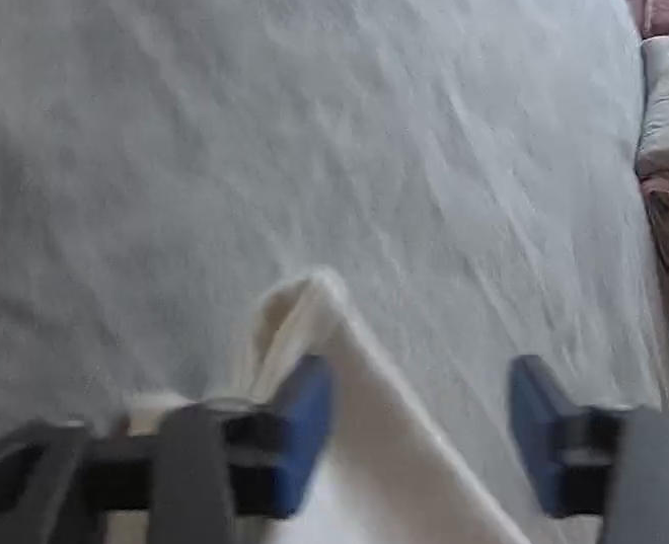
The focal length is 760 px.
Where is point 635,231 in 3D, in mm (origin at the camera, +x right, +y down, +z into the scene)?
(293, -36, 701)

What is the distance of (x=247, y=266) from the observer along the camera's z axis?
0.694 ft

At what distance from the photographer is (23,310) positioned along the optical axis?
0.478 feet

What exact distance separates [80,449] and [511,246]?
33.3 cm

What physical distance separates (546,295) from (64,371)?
12.83 inches

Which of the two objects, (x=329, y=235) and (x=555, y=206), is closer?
(x=329, y=235)

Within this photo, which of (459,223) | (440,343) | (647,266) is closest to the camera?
(440,343)

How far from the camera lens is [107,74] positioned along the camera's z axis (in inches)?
7.24

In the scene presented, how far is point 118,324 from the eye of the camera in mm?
166

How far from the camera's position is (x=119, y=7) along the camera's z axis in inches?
7.59

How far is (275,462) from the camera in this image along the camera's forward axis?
10.6cm

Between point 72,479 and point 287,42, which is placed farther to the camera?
point 287,42

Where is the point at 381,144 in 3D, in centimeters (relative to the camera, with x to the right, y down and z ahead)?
(1.9, -5.1, 30.3)

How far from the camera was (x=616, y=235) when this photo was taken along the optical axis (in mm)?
626

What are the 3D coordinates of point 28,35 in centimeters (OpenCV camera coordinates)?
(-7.4, -5.4, 16.3)

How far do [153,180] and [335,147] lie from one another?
0.321ft

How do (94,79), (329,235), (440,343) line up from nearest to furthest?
1. (94,79)
2. (329,235)
3. (440,343)

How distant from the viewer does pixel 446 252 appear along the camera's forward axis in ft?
1.08

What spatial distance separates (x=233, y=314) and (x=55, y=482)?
0.12 m

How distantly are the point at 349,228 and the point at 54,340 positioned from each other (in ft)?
0.44

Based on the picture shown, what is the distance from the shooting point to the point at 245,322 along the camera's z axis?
199 millimetres

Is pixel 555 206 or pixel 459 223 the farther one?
pixel 555 206

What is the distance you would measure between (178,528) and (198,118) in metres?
0.15
